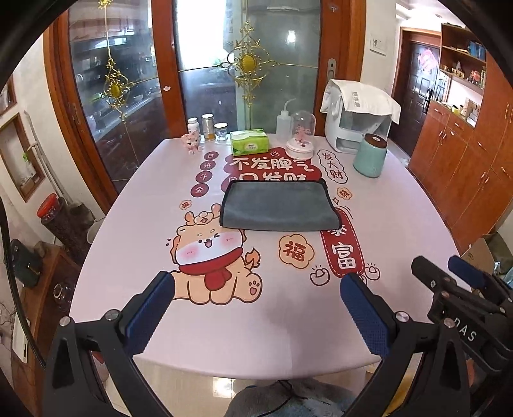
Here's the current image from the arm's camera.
Q1. width of the green tissue box (inches)? Return JSON.
A1. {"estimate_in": 5.4}

Q2. From the camera's point of view, which is nearer: the pink figurine or the pink printed table? Return JSON.
A2. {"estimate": "pink printed table"}

Q3. how far between the squeeze bottle @ (283,123) and the cloth @ (368,100)
Report lengths in inches. Return JSON.
A3. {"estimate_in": 14.2}

